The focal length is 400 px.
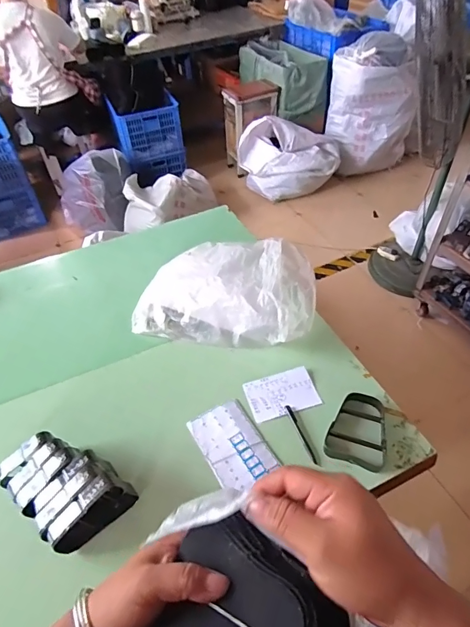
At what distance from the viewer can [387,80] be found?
2402 millimetres

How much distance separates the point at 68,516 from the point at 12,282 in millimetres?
814

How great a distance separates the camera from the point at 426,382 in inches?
70.82

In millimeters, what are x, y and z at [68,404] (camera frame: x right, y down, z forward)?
(-394, 216, 955)

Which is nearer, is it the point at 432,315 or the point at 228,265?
the point at 228,265

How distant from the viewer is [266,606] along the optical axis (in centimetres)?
27.2

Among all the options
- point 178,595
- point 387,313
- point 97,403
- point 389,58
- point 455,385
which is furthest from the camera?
point 389,58

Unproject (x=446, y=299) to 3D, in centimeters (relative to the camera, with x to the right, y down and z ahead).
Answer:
(96.5, -6.3, 184.1)

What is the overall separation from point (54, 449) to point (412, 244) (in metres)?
2.02

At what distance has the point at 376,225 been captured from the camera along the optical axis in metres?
2.59

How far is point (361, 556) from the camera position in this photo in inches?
9.74

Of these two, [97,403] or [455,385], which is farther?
[455,385]

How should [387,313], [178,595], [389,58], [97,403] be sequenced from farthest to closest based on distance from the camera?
[389,58] → [387,313] → [97,403] → [178,595]

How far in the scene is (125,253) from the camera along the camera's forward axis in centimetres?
132.6

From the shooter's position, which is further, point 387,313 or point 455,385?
point 387,313

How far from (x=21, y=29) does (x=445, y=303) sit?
2.54m

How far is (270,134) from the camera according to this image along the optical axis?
2.60m

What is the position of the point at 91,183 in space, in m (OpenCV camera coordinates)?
(-0.864, -0.782, 2.421)

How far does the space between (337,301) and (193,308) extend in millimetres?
1252

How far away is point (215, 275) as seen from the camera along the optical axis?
100.7 centimetres

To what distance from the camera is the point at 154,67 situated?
96.25 inches

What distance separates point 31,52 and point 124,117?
21.78 inches

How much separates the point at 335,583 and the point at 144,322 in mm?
894
